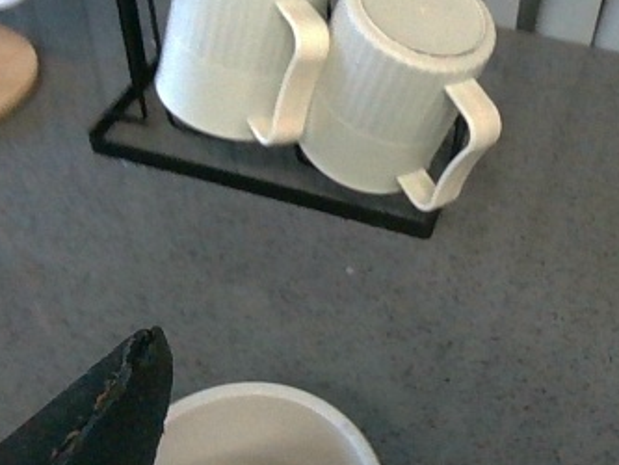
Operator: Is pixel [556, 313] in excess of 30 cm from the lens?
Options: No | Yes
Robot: Yes
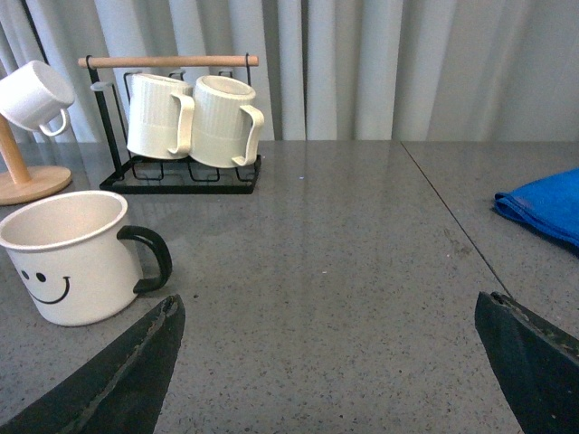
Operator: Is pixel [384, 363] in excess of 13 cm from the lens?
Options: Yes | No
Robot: Yes
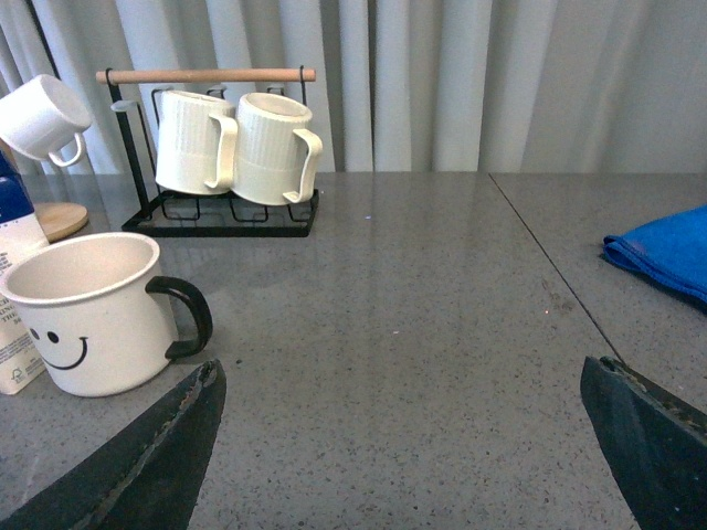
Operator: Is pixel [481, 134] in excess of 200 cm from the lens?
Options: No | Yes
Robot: No
